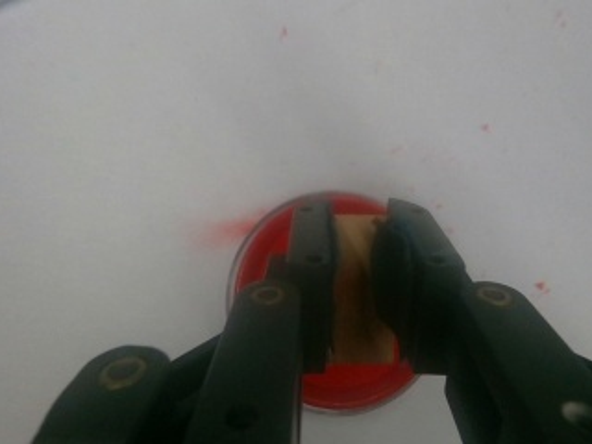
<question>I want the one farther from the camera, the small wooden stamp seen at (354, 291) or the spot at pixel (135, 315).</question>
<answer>spot at pixel (135, 315)</answer>
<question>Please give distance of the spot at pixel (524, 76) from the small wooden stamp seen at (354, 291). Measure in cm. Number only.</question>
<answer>16.1</answer>
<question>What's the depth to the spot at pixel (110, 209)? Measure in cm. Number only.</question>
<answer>15.7</answer>
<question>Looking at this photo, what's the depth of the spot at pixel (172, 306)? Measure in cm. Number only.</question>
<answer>15.2</answer>
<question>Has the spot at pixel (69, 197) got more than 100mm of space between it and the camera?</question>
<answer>Yes.</answer>
